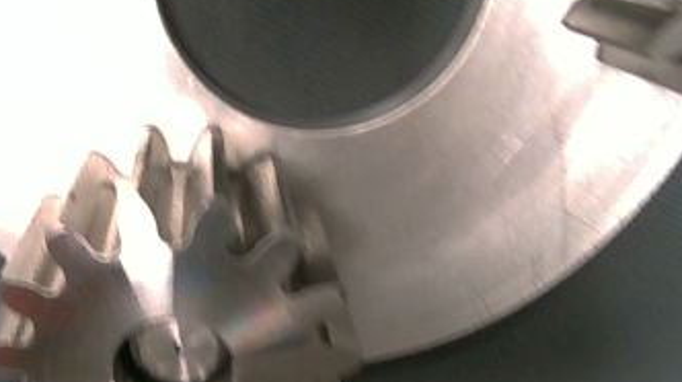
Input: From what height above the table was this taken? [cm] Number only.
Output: 12.9
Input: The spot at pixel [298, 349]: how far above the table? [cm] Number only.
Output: 3.8
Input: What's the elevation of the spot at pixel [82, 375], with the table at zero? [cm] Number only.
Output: 3.7
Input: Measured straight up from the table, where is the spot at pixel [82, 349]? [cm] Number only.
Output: 3.6
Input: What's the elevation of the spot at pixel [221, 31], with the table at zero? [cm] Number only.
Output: 0.0
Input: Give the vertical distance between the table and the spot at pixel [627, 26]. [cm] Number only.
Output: 2.7
